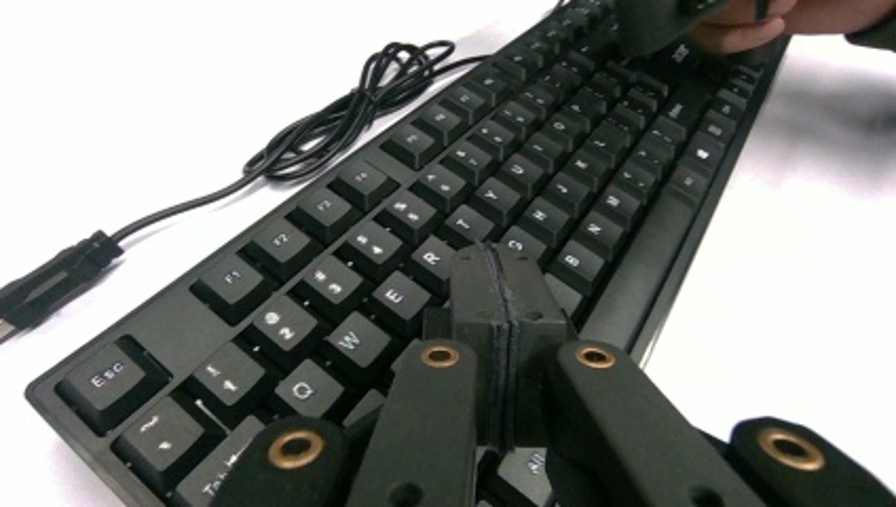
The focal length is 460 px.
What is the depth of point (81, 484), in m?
0.117
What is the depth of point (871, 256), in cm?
21.2
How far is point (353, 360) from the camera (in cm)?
12.7
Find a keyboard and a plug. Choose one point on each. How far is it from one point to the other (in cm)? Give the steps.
Keyboard: at (349, 243), depth: about 14.9 cm
Plug: at (53, 279), depth: about 13.7 cm
Offset across the image: about 8.8 cm
Depth offset = 14.9 - 13.7 = 1.2 cm
Straight-line distance = sqrt(offset across the image^2 + depth offset^2) = sqrt(8.8^2 + 1.2^2) = 8.9 cm
